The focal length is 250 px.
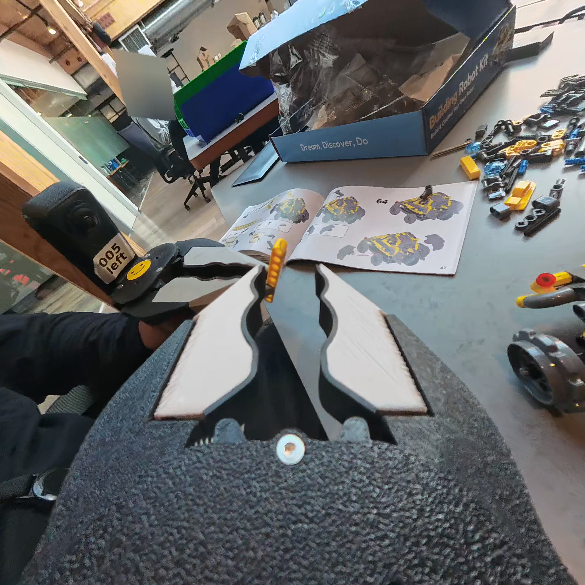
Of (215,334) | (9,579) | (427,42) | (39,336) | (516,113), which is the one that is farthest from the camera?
(427,42)

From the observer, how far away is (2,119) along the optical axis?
118.40 inches

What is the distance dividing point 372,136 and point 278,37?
191 mm

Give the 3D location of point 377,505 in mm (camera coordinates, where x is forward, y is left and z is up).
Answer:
(44, -15, -38)

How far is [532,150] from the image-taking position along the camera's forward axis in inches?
9.14

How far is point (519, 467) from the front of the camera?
12.1cm

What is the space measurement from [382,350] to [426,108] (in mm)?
325

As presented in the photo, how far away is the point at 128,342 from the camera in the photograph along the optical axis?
299 mm

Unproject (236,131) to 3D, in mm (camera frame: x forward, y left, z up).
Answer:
(658, 151, 431)

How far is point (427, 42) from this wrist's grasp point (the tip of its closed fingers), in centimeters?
41.5

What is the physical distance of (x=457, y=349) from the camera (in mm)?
165

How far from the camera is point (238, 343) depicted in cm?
8.3

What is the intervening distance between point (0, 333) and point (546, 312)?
0.522 m

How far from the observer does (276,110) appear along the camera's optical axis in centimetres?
65.5

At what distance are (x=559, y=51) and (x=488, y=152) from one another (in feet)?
0.744

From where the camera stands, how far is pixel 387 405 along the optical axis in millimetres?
65

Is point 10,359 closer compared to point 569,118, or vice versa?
point 569,118

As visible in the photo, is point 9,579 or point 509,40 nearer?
point 9,579

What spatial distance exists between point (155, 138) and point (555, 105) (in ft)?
11.090

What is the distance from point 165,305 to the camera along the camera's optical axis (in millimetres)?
191

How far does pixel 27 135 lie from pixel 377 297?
513.7cm

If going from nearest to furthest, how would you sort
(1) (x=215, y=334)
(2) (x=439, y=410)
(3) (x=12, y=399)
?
(2) (x=439, y=410) → (1) (x=215, y=334) → (3) (x=12, y=399)

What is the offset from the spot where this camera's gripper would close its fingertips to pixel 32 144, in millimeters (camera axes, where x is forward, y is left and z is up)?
(3062, 3402, 1924)

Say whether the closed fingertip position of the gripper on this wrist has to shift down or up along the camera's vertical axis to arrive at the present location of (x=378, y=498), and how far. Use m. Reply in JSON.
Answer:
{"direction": "down", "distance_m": 0.052}

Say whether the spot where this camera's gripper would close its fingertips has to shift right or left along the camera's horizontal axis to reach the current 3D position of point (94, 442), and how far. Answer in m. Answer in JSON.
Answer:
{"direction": "left", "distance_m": 0.045}

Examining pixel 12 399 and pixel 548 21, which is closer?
pixel 12 399

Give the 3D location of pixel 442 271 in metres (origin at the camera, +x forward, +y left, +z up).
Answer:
(0.205, -0.125, 0.018)
